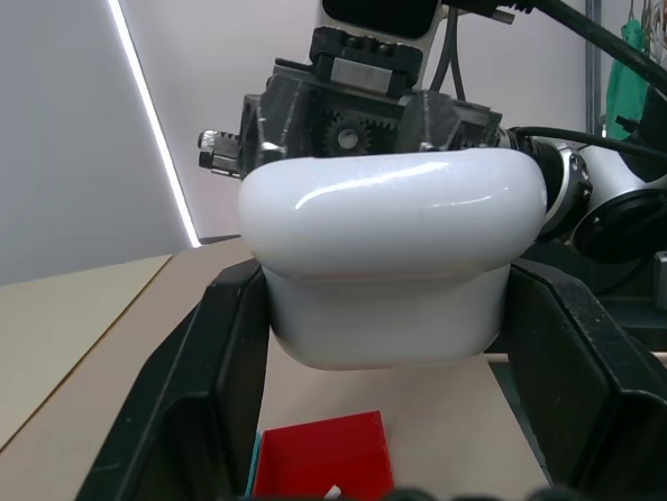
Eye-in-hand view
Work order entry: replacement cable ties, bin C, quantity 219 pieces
**Question:** Estimate the distance between the camera and the red tray seen at (323, 466).
**Answer:** 0.256 m.

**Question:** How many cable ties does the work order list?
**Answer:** The work order lists 219 pieces.

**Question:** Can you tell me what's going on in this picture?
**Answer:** A glossy white rounded object is held between two black gripper fingers above a pale tabletop with a red tray on it, while other robotic equipment and cables sit behind it.

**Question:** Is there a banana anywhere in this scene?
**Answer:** No, there is no banana in view.

**Question:** Hey, which is nearer the camera, pixel (643, 176) or the case seen at (390, 264)?
**Answer:** The case seen at (390, 264).

